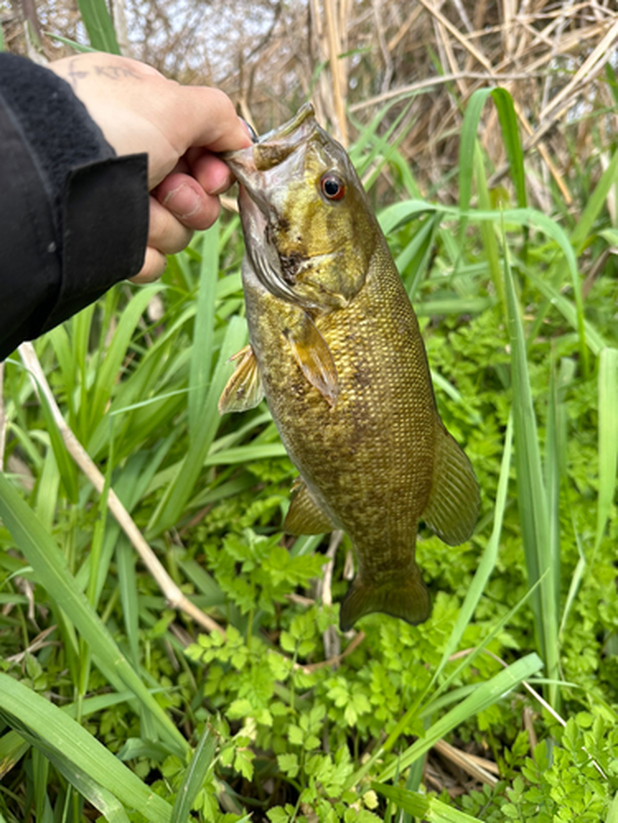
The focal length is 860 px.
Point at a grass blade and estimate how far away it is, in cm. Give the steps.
Position in the image: (531, 492)
Edge pixels: (505, 255), (554, 697)
Size in pixels = sqrt((554 - 505)^2 + (697 - 255)^2) = 445 px
True size ≈ 28.0 cm
Depth = focal length * true size / size in pixels = 860 * 28.0 / 445 = 54.1 cm
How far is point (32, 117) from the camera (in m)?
0.366
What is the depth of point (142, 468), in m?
0.645
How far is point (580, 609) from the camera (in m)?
0.585
